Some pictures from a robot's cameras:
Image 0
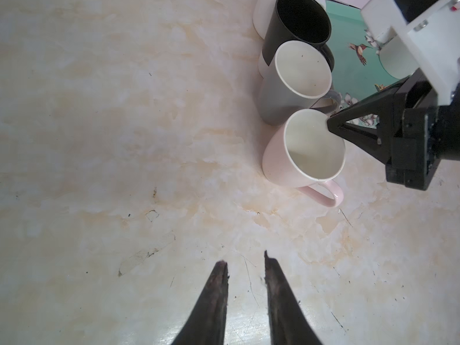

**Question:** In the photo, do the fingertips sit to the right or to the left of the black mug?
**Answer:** left

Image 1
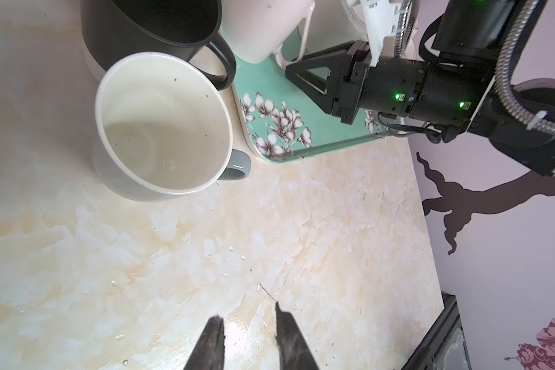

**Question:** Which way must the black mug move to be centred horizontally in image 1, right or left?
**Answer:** right

